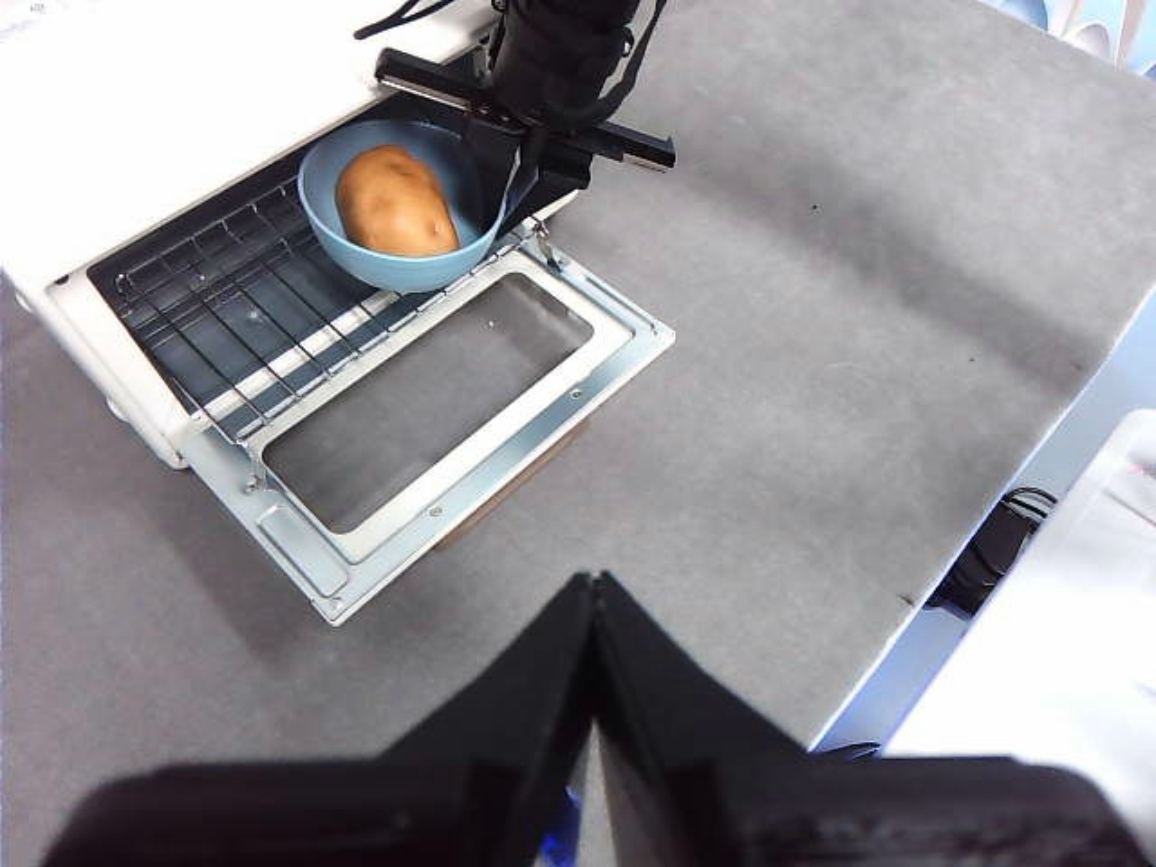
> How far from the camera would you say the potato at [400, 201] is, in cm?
50.1cm.
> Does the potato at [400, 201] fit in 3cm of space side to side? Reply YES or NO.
NO.
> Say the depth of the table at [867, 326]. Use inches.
24.9in.
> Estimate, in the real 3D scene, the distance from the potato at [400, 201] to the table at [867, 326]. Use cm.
36.0cm.
